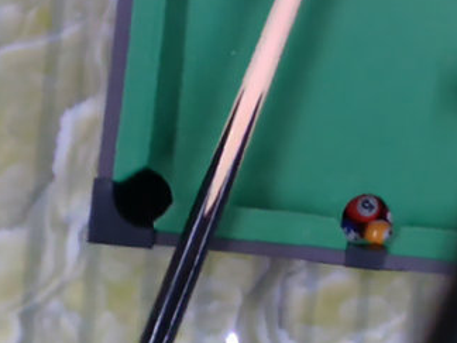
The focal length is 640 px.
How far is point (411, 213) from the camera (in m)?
0.420
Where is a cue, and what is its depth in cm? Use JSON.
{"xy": [165, 319], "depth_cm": 37.0}
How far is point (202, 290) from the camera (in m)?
0.462
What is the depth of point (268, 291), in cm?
46.7
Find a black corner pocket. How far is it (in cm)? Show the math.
Pixel: (143, 198)
Opposite edges: (133, 177), (154, 220)
Apparent size = √((154 - 133)² + (220 - 177)²) = 48 px
Real size ≈ 3.0 cm
Distance from the camera = focal length · real size / apparent size = 640 · 3.0 / 48 = 40.0 cm
